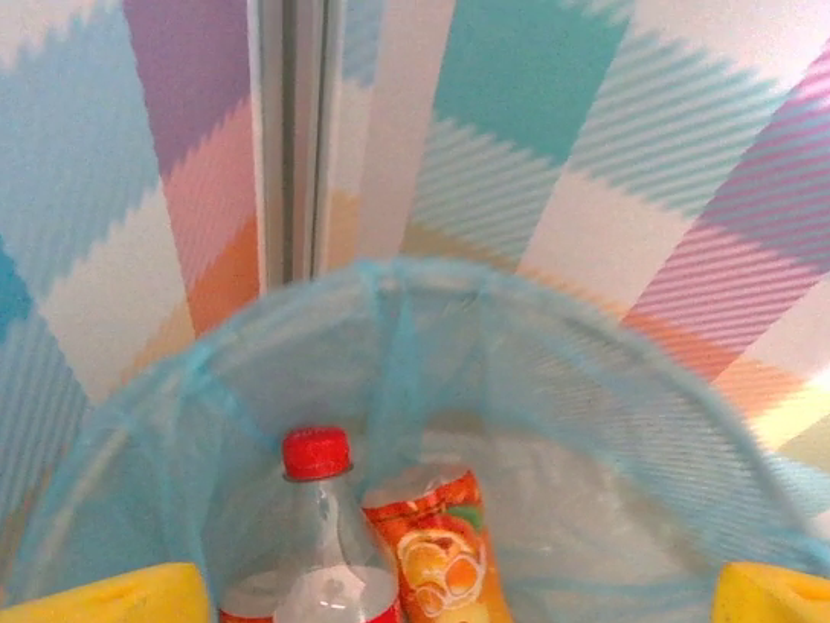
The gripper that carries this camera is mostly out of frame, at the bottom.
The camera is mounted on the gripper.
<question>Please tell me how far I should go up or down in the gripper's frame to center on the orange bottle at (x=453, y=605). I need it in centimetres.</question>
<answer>Down 16.8 centimetres.</answer>
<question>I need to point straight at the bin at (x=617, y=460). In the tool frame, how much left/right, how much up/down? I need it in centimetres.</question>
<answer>Right 7.4 centimetres; down 8.6 centimetres.</answer>
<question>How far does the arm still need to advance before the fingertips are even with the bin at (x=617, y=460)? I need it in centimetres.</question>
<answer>Roughly 16.0 centimetres.</answer>
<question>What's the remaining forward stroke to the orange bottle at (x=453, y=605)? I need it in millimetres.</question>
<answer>Roughly 152 millimetres.</answer>
